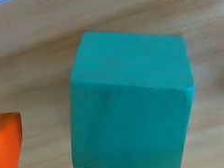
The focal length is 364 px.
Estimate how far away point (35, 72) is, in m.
0.162
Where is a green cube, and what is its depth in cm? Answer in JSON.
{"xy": [132, 103], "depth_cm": 11.7}
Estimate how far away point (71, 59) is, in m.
0.157
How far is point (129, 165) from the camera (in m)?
0.132
